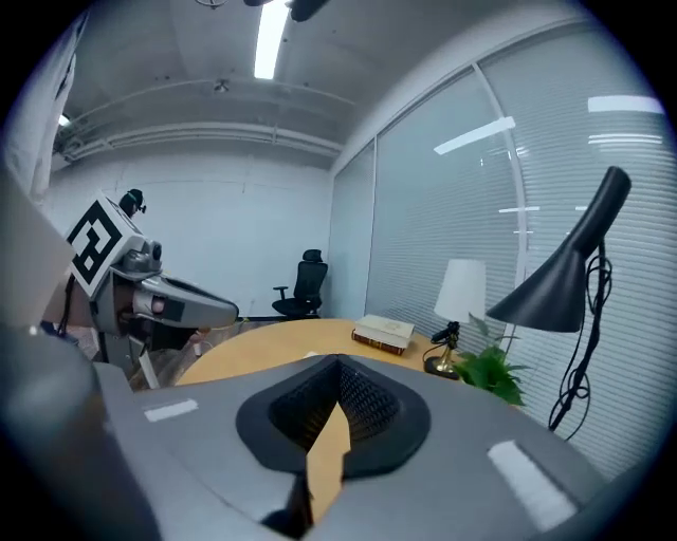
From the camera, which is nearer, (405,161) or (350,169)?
(405,161)

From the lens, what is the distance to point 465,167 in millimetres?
620

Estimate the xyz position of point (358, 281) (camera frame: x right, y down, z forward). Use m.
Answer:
(0.193, 0.083, 1.622)

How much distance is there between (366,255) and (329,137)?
7.596 ft

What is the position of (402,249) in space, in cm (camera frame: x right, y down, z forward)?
(44.8, -16.8, 107.9)

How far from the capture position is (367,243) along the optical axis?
1.48 meters

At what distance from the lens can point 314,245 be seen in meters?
2.54

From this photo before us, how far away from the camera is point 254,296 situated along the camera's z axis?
2.29 meters

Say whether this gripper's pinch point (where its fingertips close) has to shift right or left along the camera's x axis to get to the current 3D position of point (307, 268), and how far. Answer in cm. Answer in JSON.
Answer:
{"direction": "left", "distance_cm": 46.3}

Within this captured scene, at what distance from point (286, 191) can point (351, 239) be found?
1429mm

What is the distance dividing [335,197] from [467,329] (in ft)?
7.66

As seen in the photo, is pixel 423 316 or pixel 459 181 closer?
pixel 459 181

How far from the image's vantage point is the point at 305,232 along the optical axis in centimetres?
247.0

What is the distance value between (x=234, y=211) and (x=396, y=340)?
102.19 inches

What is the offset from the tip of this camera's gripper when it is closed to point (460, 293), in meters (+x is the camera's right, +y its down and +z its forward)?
(0.351, 0.003, 0.281)

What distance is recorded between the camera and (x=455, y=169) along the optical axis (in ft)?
2.23

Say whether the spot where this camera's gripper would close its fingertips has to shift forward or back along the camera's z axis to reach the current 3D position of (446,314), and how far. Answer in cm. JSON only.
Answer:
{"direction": "forward", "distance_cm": 30.1}

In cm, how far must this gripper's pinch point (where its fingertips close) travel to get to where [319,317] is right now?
269.7

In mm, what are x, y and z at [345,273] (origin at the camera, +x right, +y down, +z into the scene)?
(74, -4, 1900)

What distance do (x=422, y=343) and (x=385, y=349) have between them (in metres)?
0.22

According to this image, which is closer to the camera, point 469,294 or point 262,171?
point 469,294

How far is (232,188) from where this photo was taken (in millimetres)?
1984

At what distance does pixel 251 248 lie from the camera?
2.20 m

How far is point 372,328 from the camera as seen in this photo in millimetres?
604

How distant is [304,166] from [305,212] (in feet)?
2.74

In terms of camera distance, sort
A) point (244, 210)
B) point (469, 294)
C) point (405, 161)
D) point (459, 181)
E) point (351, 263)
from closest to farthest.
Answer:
point (469, 294) → point (459, 181) → point (405, 161) → point (351, 263) → point (244, 210)

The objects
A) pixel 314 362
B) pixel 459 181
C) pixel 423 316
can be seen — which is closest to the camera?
pixel 314 362
